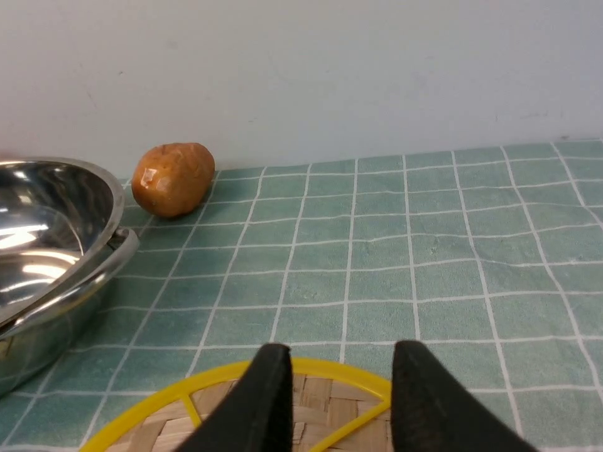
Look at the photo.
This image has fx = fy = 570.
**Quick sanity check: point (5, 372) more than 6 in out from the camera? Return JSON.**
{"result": true}

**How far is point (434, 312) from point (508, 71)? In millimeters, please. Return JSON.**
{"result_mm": 258}

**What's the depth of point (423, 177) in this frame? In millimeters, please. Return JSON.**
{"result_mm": 523}

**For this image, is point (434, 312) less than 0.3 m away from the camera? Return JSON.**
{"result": false}

